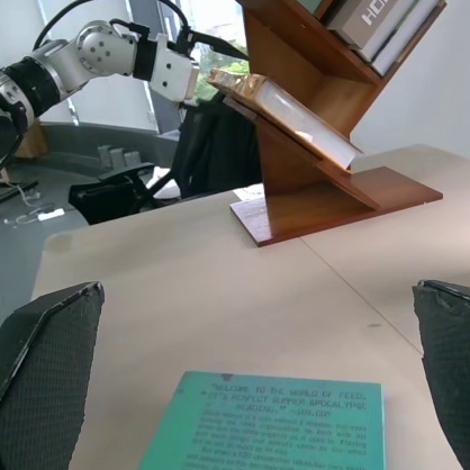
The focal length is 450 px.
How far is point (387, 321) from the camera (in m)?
0.410
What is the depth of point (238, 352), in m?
0.402
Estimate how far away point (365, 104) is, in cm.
57.5
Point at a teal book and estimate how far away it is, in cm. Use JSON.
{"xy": [249, 448], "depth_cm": 28.4}
